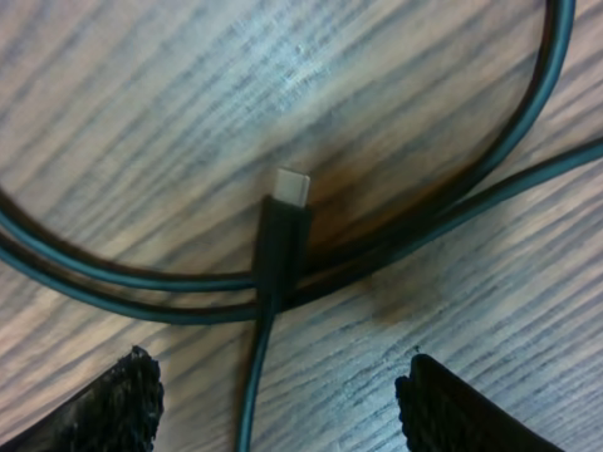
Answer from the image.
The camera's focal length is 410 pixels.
**Taking 9 cm as the threshold, is the surface at (565, 306) beyond it from the camera?
[a] No [b] Yes**
[b]

**the depth at the surface at (367, 281)?
[a] 12 cm [b] 17 cm**
[a]

**What distance separates the surface at (480, 23) from the camera?
[a] 10 cm [b] 1 cm [c] 3 cm [d] 5 cm**
[a]

**What's the length of the vector from the surface at (480, 23) to the surface at (528, 308)?
[a] 3 cm [b] 4 cm [c] 8 cm [d] 5 cm**
[c]

**The surface at (484, 269) is how far from the camera?
[a] 11 cm [b] 17 cm**
[a]

**Looking at this photo, what's the depth of the surface at (528, 308)?
[a] 22 cm [b] 11 cm [c] 6 cm**
[b]

**how far is the surface at (484, 269) from the surface at (310, 281) in real life
[a] 5 cm [b] 8 cm [c] 3 cm [d] 15 cm**
[a]

